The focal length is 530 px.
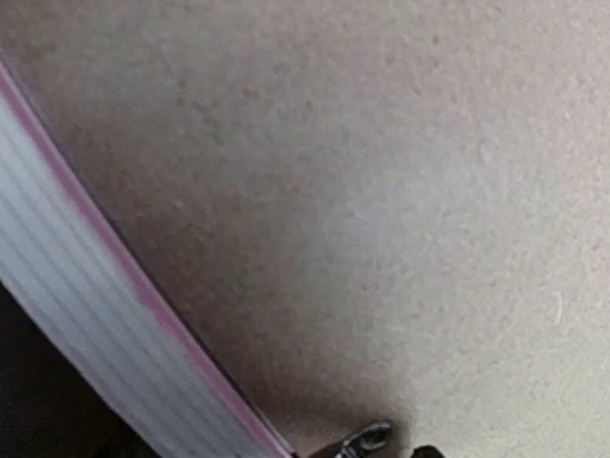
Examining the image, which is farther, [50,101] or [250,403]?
[250,403]

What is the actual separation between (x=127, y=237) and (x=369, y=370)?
4.9cm

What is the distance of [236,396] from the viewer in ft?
0.27

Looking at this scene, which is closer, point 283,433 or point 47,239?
point 47,239

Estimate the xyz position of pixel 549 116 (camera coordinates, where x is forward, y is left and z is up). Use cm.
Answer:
(8.5, -4.3, 1.9)

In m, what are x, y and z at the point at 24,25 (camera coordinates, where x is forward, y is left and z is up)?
(0.056, 0.035, 0.025)

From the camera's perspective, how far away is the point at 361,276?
0.09 metres

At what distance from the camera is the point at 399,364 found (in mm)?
94

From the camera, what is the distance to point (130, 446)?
9.3 centimetres

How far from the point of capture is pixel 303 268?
8.1cm

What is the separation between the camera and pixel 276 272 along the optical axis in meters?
0.08

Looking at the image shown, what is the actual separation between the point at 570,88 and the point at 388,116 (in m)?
0.04

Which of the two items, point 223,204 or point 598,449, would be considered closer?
point 223,204

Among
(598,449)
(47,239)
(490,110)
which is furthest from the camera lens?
(598,449)

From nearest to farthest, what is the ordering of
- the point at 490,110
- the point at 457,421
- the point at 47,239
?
the point at 47,239 < the point at 490,110 < the point at 457,421

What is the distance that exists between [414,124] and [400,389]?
0.05 metres

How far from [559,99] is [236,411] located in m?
0.07

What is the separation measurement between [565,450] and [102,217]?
5.14 inches

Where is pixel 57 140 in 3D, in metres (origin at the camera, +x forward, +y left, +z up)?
(0.063, 0.032, 0.011)

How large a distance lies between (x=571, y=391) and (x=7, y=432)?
125 mm

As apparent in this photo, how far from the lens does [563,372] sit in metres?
0.11

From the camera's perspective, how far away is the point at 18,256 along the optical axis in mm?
58

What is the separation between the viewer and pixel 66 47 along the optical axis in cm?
5.9
